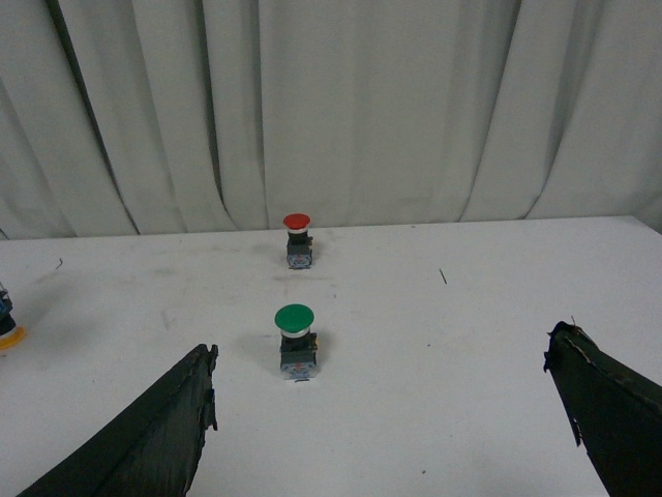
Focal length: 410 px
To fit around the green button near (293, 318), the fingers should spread 1.5 inches.
